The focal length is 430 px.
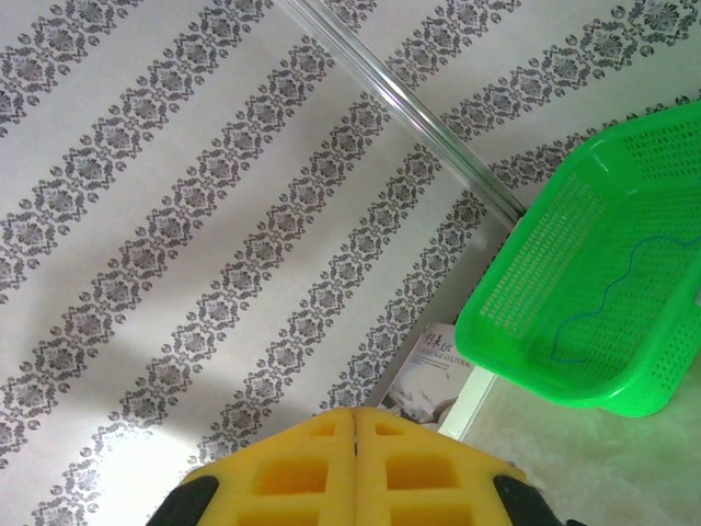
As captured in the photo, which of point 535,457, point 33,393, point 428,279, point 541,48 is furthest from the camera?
point 428,279

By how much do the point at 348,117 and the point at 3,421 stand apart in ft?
2.250

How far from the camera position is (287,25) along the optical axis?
714 millimetres

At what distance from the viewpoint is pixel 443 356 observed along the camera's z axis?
65.6cm

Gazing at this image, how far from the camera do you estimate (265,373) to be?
0.705 m

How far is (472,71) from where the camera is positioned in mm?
646

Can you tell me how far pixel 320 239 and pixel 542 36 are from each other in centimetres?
43.0

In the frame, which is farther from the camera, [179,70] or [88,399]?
[179,70]

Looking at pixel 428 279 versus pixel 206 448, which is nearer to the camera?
pixel 206 448

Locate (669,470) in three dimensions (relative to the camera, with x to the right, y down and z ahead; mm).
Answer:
(272, 173, 364)

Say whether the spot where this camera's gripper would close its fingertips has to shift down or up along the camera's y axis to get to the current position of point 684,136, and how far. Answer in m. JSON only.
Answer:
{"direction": "up", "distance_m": 0.189}

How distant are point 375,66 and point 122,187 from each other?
1.504ft

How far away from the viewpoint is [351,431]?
3.08 inches

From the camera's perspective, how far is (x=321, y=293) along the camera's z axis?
739 mm

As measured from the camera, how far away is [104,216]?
61.9 cm

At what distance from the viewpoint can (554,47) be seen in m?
0.536

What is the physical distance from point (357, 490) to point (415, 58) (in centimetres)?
73.5

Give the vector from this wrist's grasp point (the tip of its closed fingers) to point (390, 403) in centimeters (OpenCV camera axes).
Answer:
(6.3, 18.1, 59.3)

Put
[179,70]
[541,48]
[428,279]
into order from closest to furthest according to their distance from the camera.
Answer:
[541,48], [179,70], [428,279]

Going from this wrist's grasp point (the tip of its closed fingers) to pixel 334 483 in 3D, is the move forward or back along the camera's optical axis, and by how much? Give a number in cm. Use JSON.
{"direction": "back", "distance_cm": 3.1}

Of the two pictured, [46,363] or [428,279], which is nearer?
[46,363]

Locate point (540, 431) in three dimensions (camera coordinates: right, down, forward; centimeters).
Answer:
(21.5, 18.6, 48.6)

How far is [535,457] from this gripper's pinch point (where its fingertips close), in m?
0.463

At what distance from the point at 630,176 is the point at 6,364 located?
0.889 meters

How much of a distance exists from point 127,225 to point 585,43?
65.3 centimetres

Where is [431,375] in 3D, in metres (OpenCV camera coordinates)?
(0.121, 0.162, 0.648)

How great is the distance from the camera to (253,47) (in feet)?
2.277
